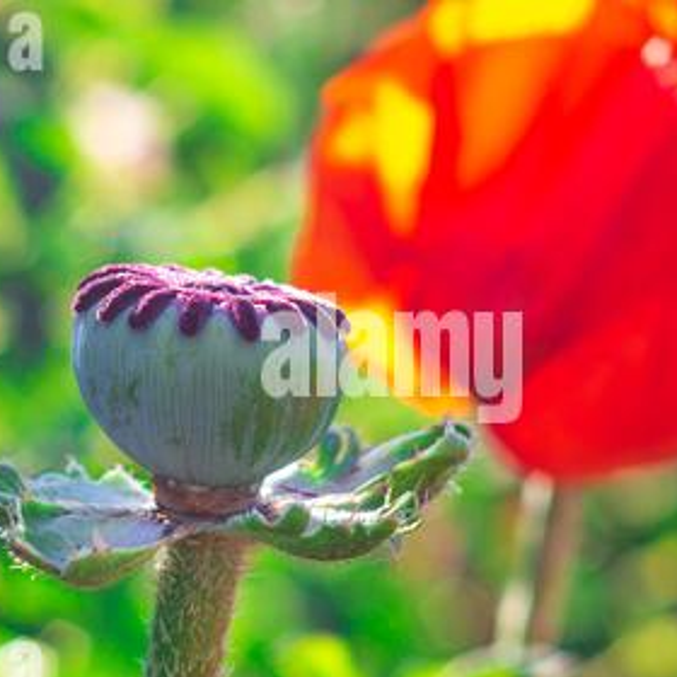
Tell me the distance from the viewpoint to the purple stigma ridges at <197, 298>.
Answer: Roughly 298 mm.
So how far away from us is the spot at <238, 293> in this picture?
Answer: Maybe 302 mm.
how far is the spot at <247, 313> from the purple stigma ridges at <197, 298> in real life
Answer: About 5 mm.
